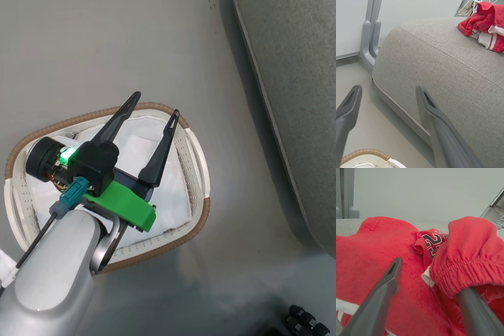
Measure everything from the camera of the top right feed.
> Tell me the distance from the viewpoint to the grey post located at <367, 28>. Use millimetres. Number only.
587
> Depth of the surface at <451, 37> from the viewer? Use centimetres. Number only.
38.6
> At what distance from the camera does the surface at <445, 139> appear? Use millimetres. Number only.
69
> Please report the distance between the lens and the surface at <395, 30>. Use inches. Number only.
15.8
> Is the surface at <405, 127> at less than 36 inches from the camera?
yes
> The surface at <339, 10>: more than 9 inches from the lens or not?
yes
